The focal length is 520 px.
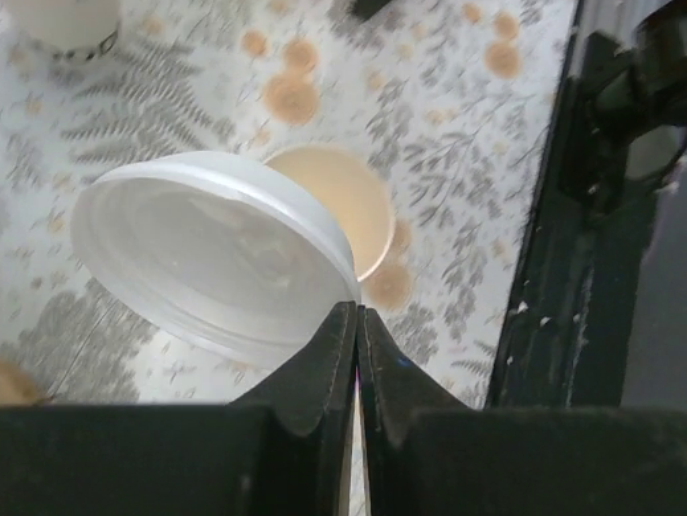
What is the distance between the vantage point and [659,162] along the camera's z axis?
20.86 inches

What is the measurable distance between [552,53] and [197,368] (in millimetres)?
456

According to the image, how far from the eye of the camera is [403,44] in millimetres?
474

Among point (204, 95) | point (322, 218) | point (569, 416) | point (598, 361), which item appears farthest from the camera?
point (598, 361)

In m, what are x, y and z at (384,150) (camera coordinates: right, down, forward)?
(0.036, -0.092, 0.444)

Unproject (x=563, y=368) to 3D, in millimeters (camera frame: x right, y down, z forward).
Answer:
(193, 97, 447)

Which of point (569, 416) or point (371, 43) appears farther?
point (371, 43)

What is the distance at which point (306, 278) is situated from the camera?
15.9 cm

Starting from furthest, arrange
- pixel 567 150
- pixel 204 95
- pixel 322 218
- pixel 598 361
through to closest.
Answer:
1. pixel 567 150
2. pixel 598 361
3. pixel 204 95
4. pixel 322 218

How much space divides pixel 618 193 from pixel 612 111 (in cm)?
8.0

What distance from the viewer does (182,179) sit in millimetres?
122

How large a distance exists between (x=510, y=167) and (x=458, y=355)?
0.600 ft

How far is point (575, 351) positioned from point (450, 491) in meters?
0.472

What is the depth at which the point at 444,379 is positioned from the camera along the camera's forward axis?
41.3cm

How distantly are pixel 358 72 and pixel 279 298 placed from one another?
336 mm

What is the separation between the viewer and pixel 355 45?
45.9 cm

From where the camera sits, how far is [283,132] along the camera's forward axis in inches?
16.62

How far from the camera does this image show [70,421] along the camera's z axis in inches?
1.35

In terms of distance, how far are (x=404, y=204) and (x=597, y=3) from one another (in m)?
0.354

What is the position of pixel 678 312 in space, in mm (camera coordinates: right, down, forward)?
(330, 54, 496)

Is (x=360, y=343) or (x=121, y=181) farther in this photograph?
(x=121, y=181)

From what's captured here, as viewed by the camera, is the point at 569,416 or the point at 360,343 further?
the point at 360,343

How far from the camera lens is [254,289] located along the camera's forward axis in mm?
172
